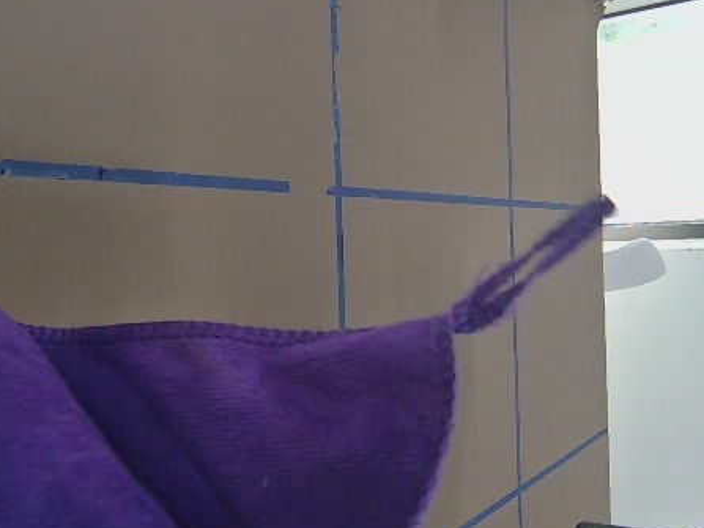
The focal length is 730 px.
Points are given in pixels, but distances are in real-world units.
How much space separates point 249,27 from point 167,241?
0.657 ft

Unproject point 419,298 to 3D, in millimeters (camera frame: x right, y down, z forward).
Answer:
(75, 39, 825)

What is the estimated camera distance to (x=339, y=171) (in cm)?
70.5

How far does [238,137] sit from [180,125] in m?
0.06

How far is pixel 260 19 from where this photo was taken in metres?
0.61

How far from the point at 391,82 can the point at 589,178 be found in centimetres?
65.2

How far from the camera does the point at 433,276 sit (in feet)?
2.80

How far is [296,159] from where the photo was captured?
65.1 cm

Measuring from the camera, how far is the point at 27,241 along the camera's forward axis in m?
0.44

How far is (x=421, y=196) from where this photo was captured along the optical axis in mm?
830

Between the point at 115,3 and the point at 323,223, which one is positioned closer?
the point at 115,3

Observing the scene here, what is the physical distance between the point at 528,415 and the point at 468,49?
51.7 centimetres

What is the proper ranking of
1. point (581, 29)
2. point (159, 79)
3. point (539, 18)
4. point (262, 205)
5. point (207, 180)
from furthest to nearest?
point (581, 29), point (539, 18), point (262, 205), point (207, 180), point (159, 79)

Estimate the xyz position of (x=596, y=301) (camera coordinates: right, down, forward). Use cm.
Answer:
(43.4, 6.7, 132.9)

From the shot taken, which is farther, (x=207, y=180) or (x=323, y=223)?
(x=323, y=223)

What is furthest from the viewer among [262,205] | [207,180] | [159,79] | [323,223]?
[323,223]

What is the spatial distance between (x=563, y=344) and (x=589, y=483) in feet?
0.89

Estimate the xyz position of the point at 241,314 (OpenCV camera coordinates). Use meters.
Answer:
(-0.090, 0.041, 0.592)

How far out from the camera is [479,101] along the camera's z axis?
954 mm

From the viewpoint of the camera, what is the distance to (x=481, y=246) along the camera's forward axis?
0.95 meters

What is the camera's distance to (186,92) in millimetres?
545

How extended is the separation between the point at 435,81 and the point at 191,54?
15.12 inches

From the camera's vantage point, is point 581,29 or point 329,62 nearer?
point 329,62
